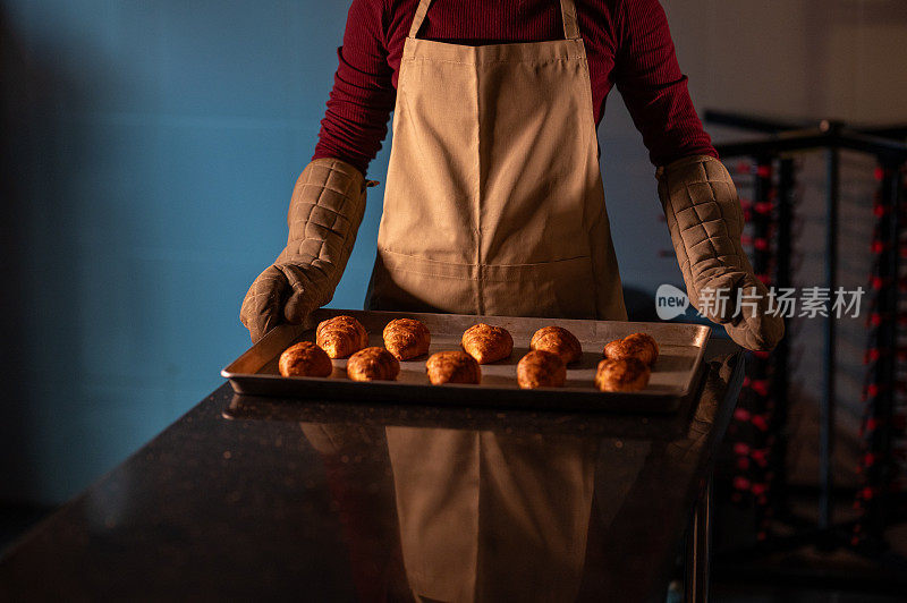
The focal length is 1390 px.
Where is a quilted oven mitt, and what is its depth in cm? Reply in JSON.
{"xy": [717, 251], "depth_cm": 207.8}
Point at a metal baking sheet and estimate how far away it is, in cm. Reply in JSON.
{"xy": [493, 376], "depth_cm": 186.4}
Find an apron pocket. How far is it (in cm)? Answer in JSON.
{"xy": [484, 288], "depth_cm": 224.2}
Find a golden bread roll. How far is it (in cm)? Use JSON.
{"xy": [621, 375], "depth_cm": 174.6}
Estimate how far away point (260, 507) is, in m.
1.483
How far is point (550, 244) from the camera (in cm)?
223.0
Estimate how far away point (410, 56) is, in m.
2.167
